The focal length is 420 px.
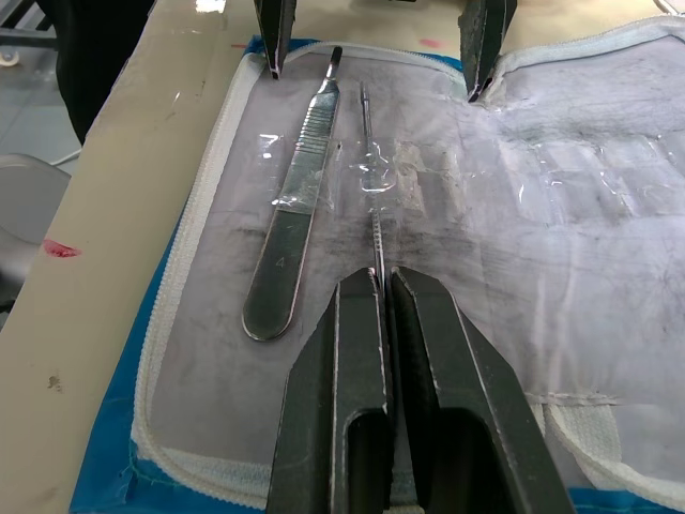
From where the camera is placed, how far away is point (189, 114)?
0.148 meters

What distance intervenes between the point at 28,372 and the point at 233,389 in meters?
0.047

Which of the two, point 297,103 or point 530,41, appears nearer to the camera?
point 297,103

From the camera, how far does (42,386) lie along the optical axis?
91 millimetres

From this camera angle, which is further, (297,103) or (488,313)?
(297,103)

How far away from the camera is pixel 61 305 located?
102mm

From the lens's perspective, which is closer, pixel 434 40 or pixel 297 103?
pixel 297 103

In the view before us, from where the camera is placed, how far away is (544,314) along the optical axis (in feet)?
0.334

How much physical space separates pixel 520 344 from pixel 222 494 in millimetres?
70

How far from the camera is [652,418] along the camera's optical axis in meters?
0.089

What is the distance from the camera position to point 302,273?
0.106 meters

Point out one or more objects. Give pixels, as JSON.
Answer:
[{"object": "clear plastic strap", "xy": [376, 167]}]

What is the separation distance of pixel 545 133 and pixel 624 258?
5.0cm

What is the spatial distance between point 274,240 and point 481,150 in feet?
0.236

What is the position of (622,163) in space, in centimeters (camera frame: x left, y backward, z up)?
(-8.7, -13.1, 2.9)

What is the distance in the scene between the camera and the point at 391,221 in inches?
4.58

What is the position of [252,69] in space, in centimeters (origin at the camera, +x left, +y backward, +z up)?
(3.4, -15.5, 6.8)

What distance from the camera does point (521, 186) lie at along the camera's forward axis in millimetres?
125
